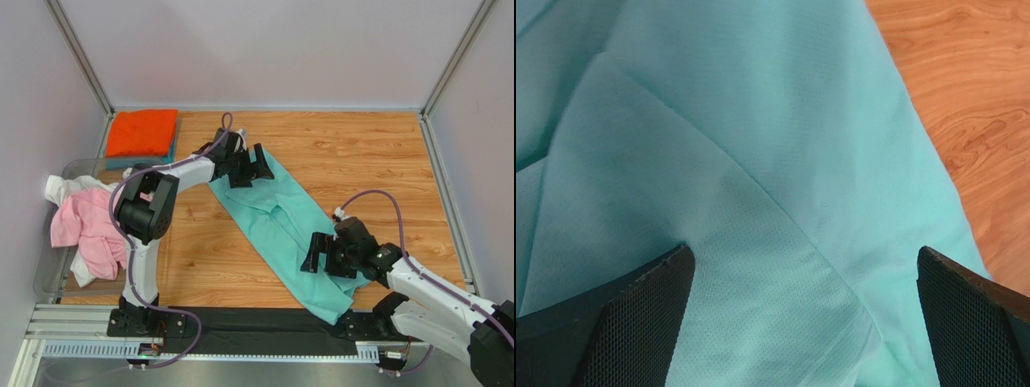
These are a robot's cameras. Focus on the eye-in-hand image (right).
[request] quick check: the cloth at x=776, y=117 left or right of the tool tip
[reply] Left.
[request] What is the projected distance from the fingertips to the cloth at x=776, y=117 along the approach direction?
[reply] About 4.6 centimeters.
